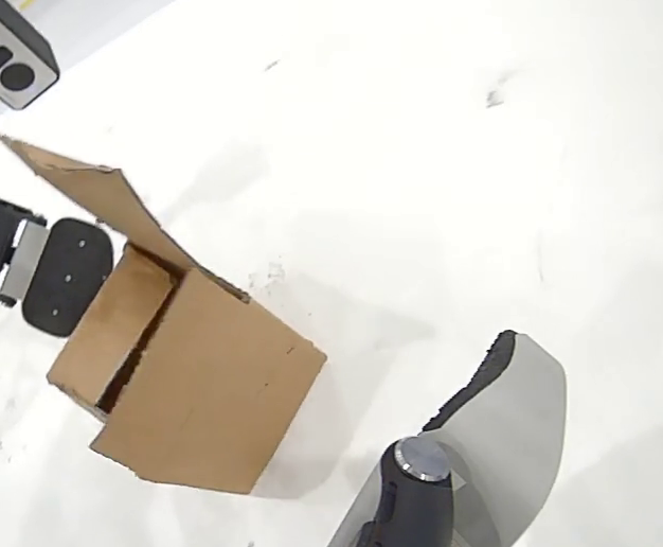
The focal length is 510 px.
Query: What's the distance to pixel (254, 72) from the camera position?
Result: 37.8 cm
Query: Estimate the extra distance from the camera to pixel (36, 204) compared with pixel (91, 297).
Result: 24.3 cm
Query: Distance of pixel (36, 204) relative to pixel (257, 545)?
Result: 41.0 cm
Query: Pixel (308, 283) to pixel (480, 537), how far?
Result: 20.9 cm
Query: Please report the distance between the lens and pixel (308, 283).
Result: 28.8 cm
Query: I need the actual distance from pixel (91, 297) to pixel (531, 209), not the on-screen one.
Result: 20.5 cm
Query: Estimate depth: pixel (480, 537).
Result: 8.6 cm
